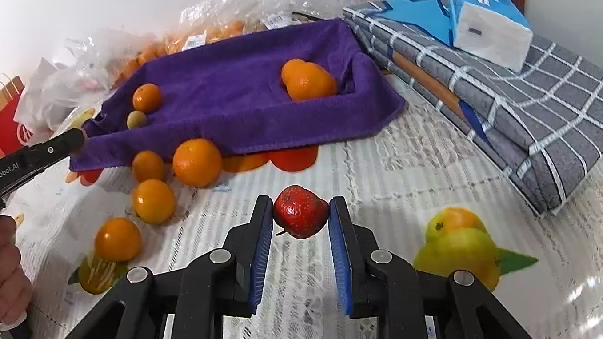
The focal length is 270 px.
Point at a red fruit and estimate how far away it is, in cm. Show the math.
Position in the image: (301, 212)
Edges: (277, 197), (321, 227)
Span in pixels = √((321 − 277)² + (227 − 197)²) = 53 px
Real span ≈ 2.3 cm
Distance = focal length × real span / span in pixels = 270 × 2.3 / 53 = 11.7 cm
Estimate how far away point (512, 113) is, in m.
0.139
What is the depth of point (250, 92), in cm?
30.0
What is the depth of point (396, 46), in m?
0.246
